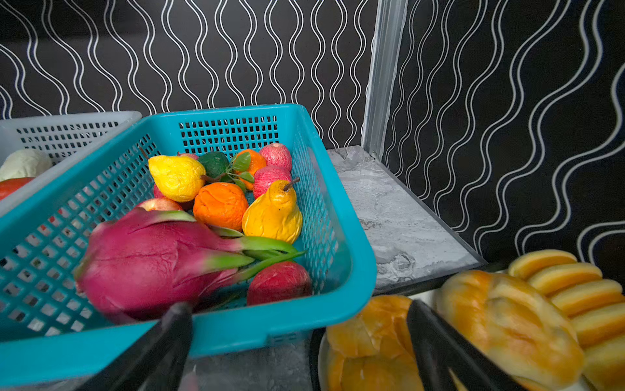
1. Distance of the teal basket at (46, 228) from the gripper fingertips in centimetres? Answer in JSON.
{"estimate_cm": 24.1}
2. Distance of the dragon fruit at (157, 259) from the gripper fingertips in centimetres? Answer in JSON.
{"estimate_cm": 13.1}
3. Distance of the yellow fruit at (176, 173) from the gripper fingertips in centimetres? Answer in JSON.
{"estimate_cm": 23.0}
